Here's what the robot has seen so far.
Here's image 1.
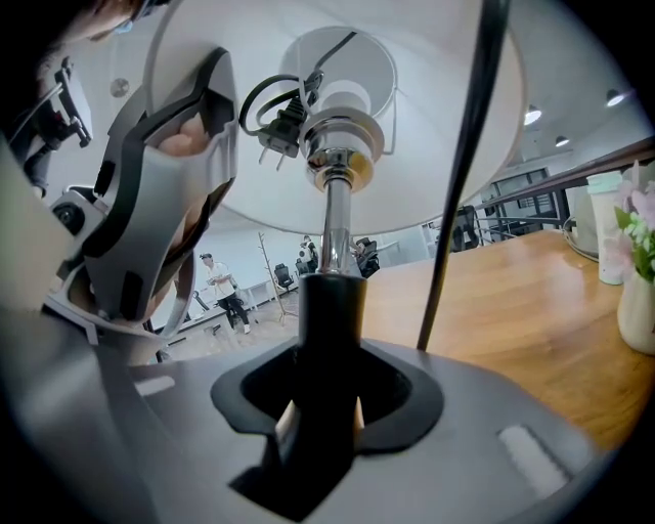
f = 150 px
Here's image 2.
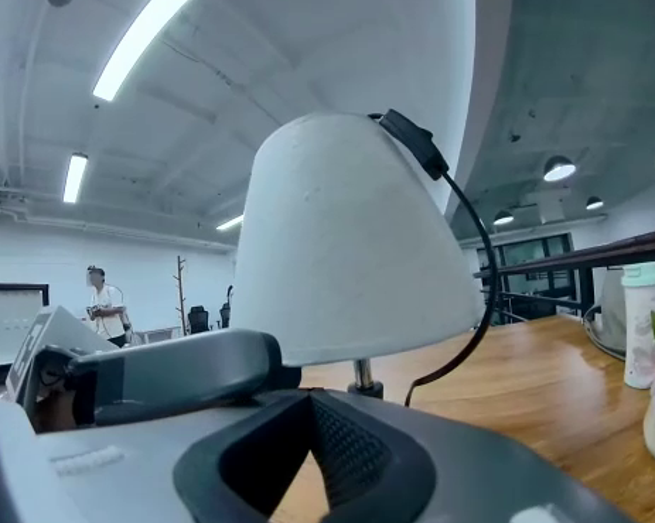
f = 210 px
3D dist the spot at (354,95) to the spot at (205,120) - 207.9 centimeters
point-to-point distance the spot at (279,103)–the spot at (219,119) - 86.8 centimeters
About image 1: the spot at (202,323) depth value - 104.3 centimeters
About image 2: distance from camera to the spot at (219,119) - 257.0 centimeters
